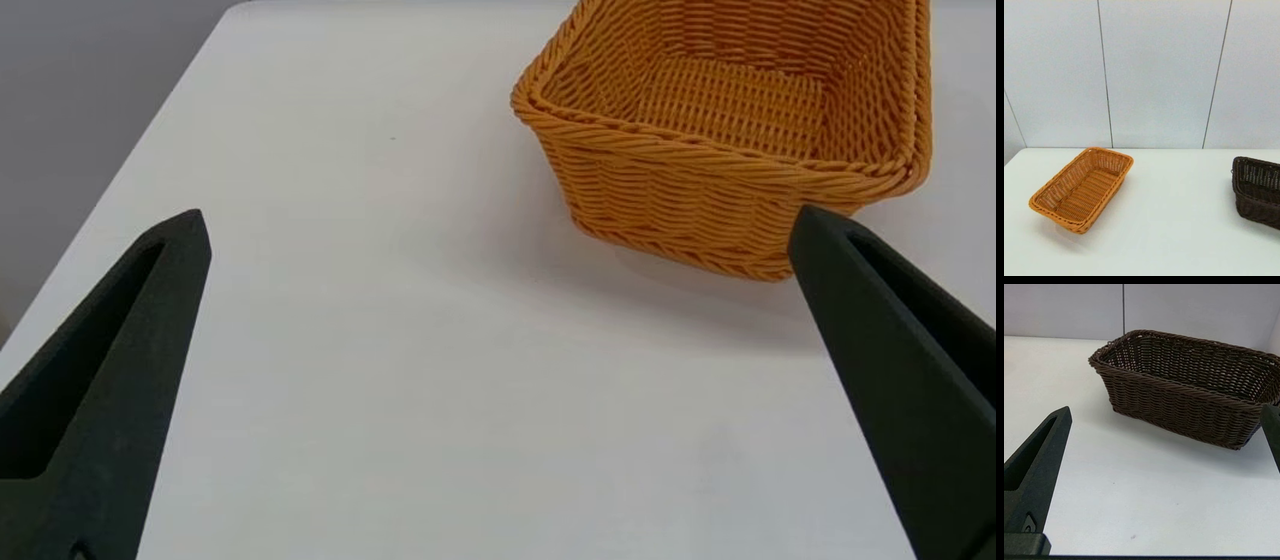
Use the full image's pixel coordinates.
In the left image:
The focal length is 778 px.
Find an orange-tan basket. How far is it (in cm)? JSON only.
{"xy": [731, 104], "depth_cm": 54.1}
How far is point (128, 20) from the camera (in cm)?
72.8
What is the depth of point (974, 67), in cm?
57.9
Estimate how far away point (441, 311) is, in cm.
40.0
